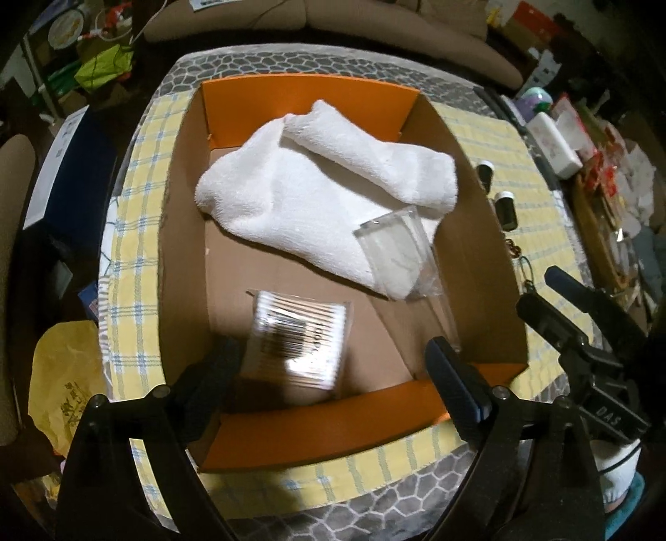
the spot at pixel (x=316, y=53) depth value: 0.371 meters.
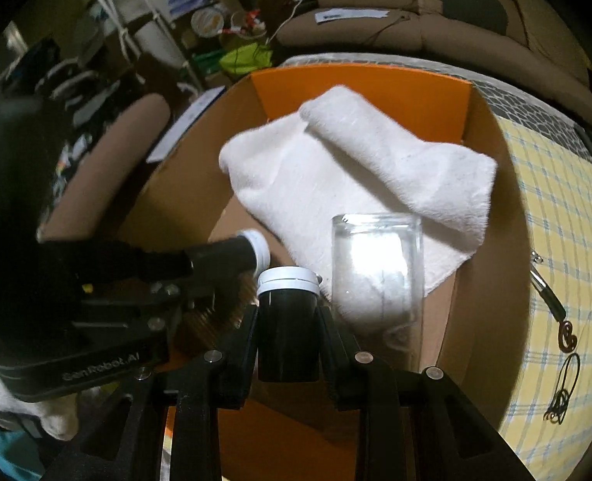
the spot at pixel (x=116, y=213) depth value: 0.579 meters.
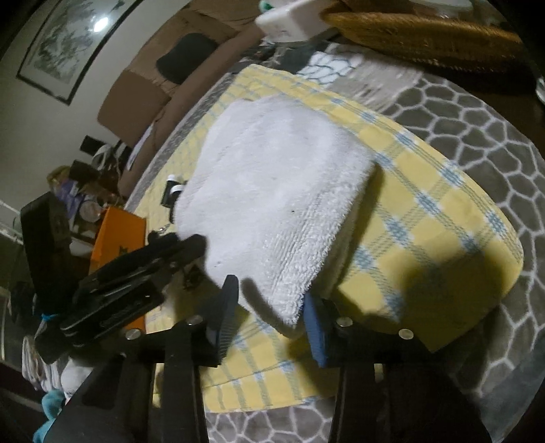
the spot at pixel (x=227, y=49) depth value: 0.853 meters.
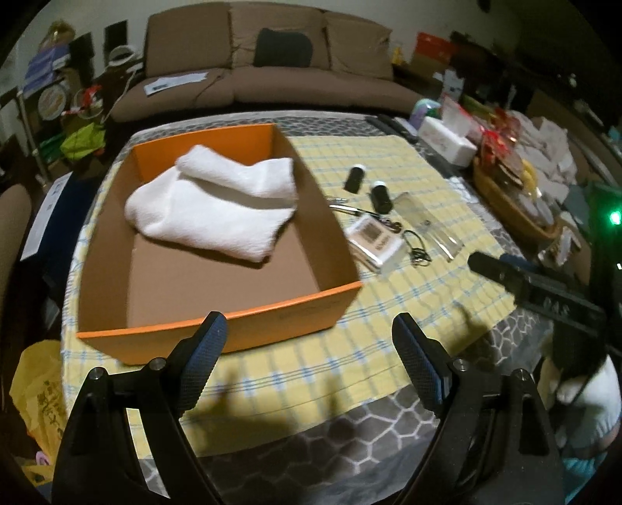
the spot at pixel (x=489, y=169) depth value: 0.503 meters.
